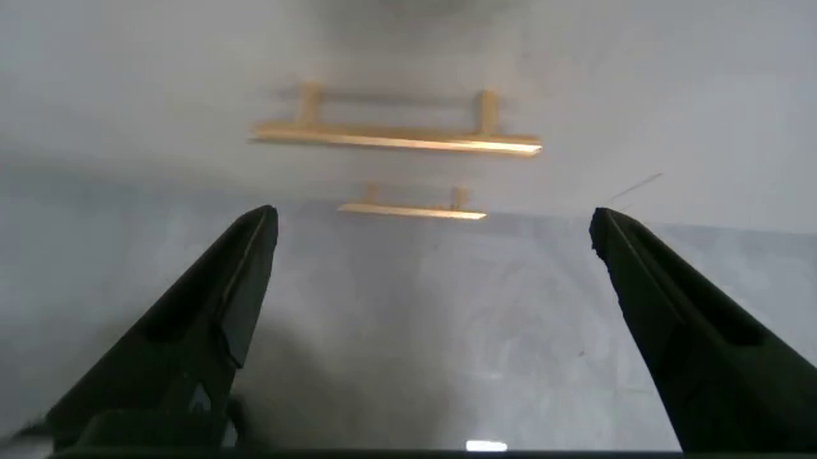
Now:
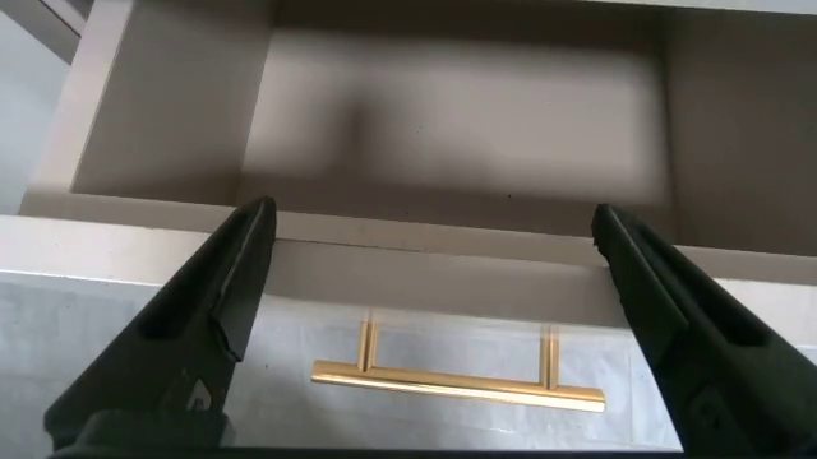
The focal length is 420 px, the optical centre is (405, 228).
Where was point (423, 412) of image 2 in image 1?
[403, 355]
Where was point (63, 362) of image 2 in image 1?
[58, 308]
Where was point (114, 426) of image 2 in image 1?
on the gripper
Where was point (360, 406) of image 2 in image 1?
[342, 349]
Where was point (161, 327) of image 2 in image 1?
on the gripper
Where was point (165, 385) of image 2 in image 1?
on the gripper
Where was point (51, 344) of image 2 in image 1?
[45, 292]
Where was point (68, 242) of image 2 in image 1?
out of view
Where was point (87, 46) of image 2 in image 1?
out of view
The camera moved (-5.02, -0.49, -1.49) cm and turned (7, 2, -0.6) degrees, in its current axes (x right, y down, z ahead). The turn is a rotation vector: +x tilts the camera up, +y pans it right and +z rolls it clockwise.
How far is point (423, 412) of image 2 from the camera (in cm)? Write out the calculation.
In image 1: (403, 355)
Lens distortion: small
Without the rotation = (403, 355) rotated by (-7, -2, 0.6) degrees = (386, 413)
Shift in x = 386 - 423 = -37 px
Pixels from centre = 386 - 405 = -19 px
Depth = (focal length × move right - pixels from centre × move ahead) / shift = (420 × (-5.02) - (-19) × (-1.49)) / (-37) = (-2108.4 - 28.31) / (-37) = -2136.71 / (-37) = 57.7 cm
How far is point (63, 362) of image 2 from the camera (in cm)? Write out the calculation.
In image 1: (58, 308)
Lens distortion: small
Without the rotation = (58, 308) rotated by (-7, -2, 0.6) degrees = (20, 362)
Shift in x = 20 - 63 = -43 px
Pixels from centre = 20 - 405 = -385 px
Depth = (focal length × move right - pixels from centre × move ahead) / shift = (420 × (-5.02) - (-385) × (-1.49)) / (-43) = (-2108.4 - 573.65) / (-43) = -2682.05 / (-43) = 62.4 cm
